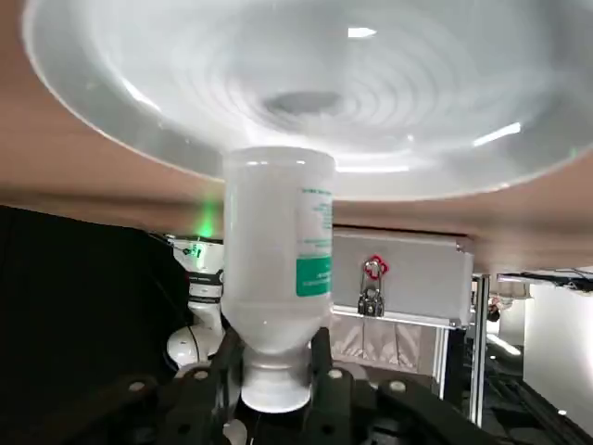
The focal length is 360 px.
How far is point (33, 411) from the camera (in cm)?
82.2
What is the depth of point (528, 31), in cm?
9.0
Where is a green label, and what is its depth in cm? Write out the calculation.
Pixel: (313, 271)
Edge pixels: (314, 258), (314, 296)
Size in the image = 296 - 258 = 38 px
Real size: about 1.4 cm
Distance from the camera = focal length * real size / size in the image = 360 * 1.4 / 38 = 13.3 cm
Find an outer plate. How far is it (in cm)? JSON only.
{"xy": [433, 97], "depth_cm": 13.0}
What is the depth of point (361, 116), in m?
0.152
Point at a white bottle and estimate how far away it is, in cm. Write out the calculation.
Pixel: (279, 185)
Edge pixels: (274, 412), (280, 148)
Size in the image = sqrt((280 - 274)^2 + (412 - 148)^2) = 264 px
Real size: about 10.1 cm
Distance from the camera = focal length * real size / size in the image = 360 * 10.1 / 264 = 13.8 cm
